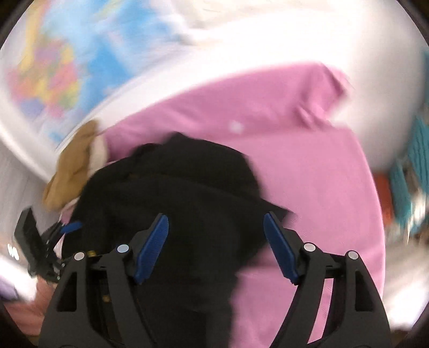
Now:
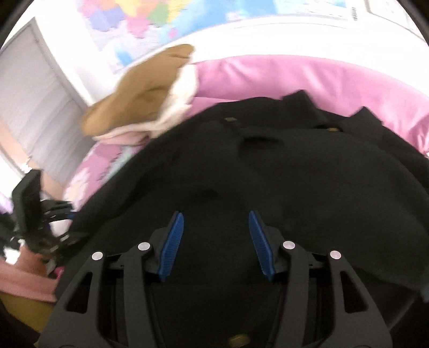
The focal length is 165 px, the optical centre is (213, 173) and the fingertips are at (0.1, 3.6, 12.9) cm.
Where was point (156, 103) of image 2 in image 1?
[84, 179]
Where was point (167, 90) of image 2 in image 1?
[86, 167]
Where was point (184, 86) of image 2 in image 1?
[99, 156]
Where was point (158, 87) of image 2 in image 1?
[81, 167]
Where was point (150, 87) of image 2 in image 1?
[77, 168]
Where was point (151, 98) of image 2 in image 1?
[78, 178]
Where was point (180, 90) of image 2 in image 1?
[97, 161]
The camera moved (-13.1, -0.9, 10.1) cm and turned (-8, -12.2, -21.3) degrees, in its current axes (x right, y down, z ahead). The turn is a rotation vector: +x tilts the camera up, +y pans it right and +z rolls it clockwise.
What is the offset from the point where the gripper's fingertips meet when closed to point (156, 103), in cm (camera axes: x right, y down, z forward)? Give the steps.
Same point in image 1: (84, 179)
Lens distortion: too large to triangulate
Depth ≈ 24.6 cm
Right of the camera ≈ -9.5 cm
Down from the camera ≈ -11.7 cm
Offset = (right, down, depth) − fingertips = (-9.5, -11.7, 24.6) − (0.1, 3.6, 12.9) = (-9.6, -15.3, 11.7) cm
Would the fingertips close on that exact spot? no
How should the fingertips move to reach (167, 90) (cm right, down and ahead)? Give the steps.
Same point in image 1: (86, 167)
Lens distortion: too large to triangulate
Depth ≈ 25.1 cm
Right of the camera ≈ -8.0 cm
Down from the camera ≈ -14.5 cm
Offset = (right, down, depth) − fingertips = (-8.0, -14.5, 25.1) − (0.1, 3.6, 12.9) = (-8.1, -18.1, 12.2) cm
Would the fingertips close on that exact spot? no
